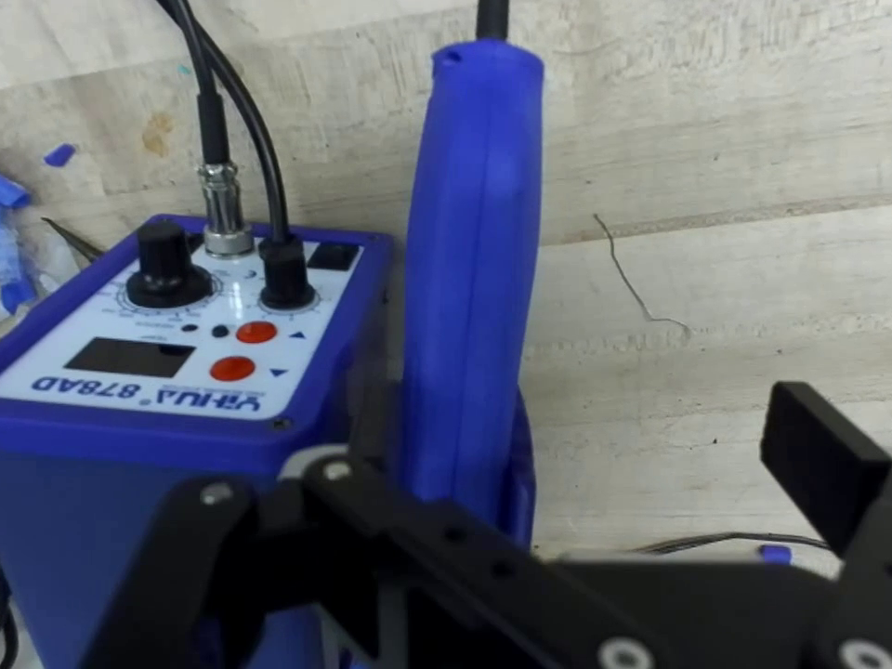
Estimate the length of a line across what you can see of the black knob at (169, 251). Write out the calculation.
Actual span ≈ 2.8 cm
Edge pixels: (169, 220), (169, 307)
Apparent span = 307 - 220 = 87 px
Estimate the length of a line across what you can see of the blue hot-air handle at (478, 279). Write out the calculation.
Actual span ≈ 3.5 cm
Edge pixels: (406, 272), (531, 285)
Apparent span = sqrt((531 - 406)^2 + (285 - 272)^2) = 126 px
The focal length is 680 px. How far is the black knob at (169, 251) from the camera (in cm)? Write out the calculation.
Distance = focal length * actual span / apparent span = 680 * 2.8 / 87 = 21.9 cm
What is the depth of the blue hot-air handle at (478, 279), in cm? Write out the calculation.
Distance = focal length * actual span / apparent span = 680 * 3.5 / 126 = 18.9 cm
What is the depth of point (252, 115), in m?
0.241
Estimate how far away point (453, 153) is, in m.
0.179
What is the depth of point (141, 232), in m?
0.215
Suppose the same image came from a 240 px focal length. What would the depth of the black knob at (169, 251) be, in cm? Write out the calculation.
Distance = focal length * actual span / apparent span = 240 * 2.8 / 87 = 7.7 cm
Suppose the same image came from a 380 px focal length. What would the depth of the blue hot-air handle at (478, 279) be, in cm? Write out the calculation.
Distance = focal length * actual span / apparent span = 380 * 3.5 / 126 = 10.6 cm
